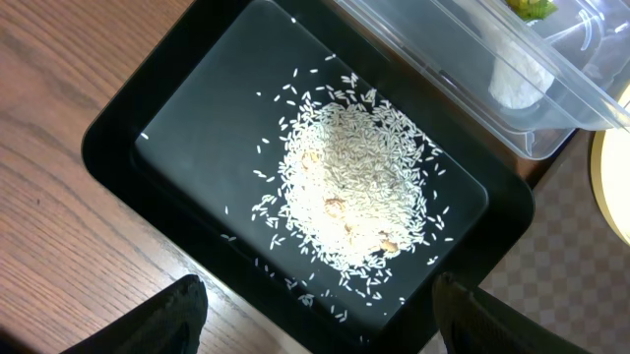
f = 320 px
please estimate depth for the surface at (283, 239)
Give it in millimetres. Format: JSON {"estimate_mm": 253}
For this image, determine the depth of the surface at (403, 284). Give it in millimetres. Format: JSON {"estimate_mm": 259}
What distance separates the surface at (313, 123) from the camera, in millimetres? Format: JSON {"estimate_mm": 248}
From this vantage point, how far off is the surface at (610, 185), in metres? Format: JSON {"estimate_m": 0.252}
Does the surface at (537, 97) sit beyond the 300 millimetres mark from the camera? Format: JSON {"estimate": false}
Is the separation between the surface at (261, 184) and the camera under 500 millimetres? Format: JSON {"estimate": true}
